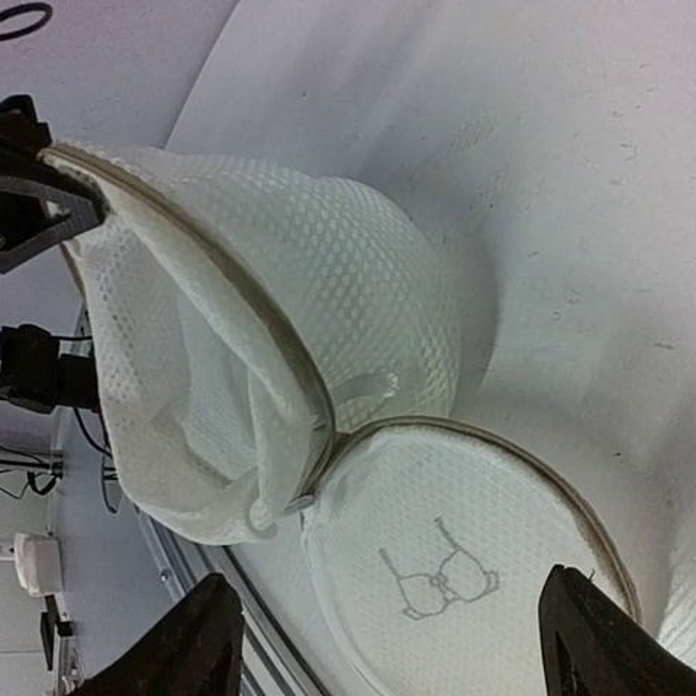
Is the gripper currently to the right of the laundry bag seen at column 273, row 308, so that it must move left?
Yes
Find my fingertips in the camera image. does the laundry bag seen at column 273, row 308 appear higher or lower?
Higher
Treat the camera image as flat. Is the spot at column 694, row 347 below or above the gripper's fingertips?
Above
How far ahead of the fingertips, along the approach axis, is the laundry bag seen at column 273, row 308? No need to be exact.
3 inches
